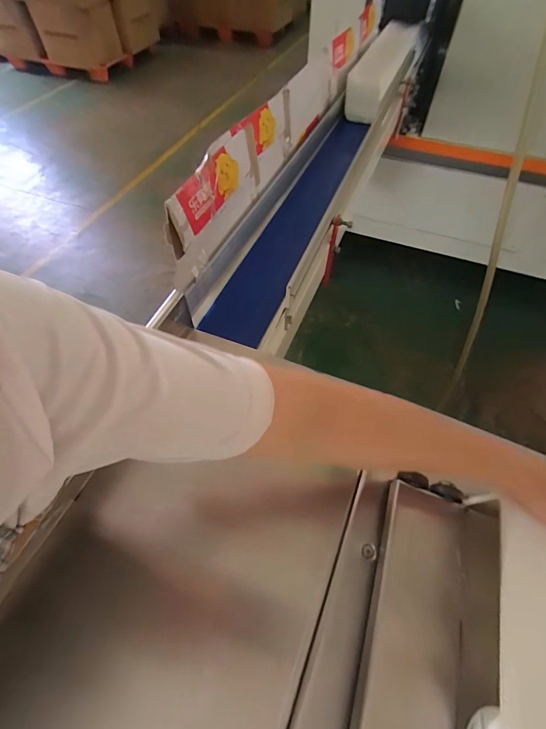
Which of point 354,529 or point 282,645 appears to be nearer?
point 354,529

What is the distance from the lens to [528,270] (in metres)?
1.613

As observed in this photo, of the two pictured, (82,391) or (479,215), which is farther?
(479,215)

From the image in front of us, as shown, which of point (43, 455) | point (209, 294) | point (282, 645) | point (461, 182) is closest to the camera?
point (43, 455)

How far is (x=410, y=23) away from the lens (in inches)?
45.29

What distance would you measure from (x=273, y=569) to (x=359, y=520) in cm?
40.3

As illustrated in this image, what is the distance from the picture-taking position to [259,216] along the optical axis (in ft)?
2.260

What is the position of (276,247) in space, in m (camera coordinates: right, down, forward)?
(0.006, -0.234, 0.707)

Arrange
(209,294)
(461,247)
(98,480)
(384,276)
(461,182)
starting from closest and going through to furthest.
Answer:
(98,480) → (209,294) → (461,182) → (461,247) → (384,276)

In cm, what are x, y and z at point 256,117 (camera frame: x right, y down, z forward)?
(-3.0, -43.2, 62.3)

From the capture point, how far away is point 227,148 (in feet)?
1.832

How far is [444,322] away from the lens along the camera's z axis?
1741mm

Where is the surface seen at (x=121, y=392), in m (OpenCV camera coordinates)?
(-0.080, 0.015, 0.186)

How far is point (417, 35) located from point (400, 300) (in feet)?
3.420

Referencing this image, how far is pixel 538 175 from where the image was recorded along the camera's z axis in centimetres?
131.4

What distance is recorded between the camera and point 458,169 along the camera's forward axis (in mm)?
1440

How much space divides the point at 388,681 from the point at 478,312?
42.4cm

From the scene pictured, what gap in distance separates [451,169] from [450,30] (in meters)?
0.433

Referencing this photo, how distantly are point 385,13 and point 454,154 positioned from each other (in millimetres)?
543

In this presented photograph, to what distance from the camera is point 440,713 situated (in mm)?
324

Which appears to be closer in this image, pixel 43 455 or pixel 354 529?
pixel 43 455

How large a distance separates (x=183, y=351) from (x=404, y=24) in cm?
149.6

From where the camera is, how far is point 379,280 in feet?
6.252
